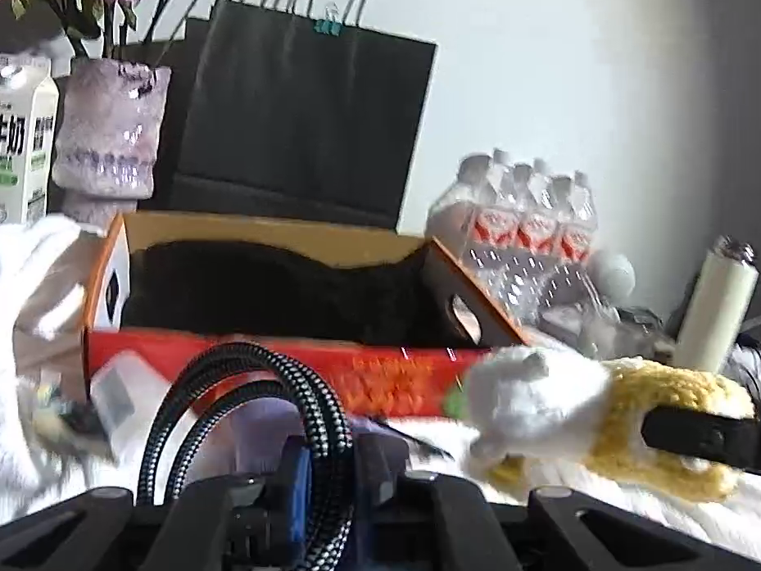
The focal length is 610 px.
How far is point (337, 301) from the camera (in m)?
0.572
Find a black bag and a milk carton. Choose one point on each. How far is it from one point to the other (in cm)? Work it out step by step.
Black bag: at (299, 111), depth ≈ 64.0 cm
Milk carton: at (11, 143), depth ≈ 54.3 cm
Gap across the image ≈ 29.2 cm
Depth gap = 64.0 - 54.3 = 9.7 cm
Straight-line distance = √(gap across the image² + depth gap²) = √(29.2² + 9.7²) = 30.8 cm
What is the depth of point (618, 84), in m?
0.766
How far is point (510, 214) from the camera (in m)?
0.775
